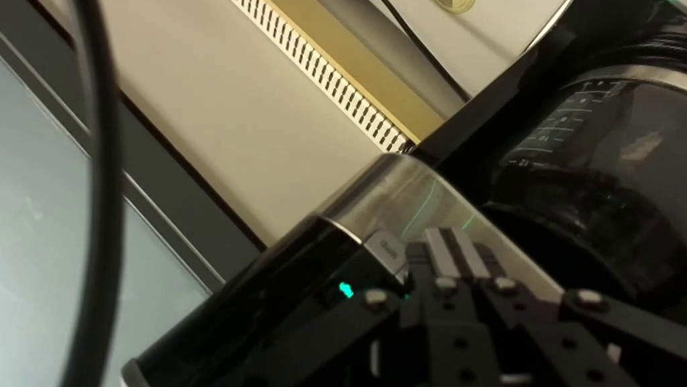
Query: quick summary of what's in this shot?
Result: A dark gripper is up against a glossy black and silver appliance with a small lit indicator and a dark container with level markings, with a pale surface and a black cable nearby.
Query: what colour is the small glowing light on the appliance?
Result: Bluish green
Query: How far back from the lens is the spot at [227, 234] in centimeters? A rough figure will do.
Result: approximately 56 cm
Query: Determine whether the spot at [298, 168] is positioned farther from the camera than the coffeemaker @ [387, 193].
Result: yep
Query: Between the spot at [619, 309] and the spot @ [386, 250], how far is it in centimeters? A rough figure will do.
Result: approximately 8 cm
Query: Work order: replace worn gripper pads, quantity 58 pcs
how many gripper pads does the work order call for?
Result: It calls for 58 pcs.
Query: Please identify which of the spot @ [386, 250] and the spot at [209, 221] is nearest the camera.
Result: the spot @ [386, 250]
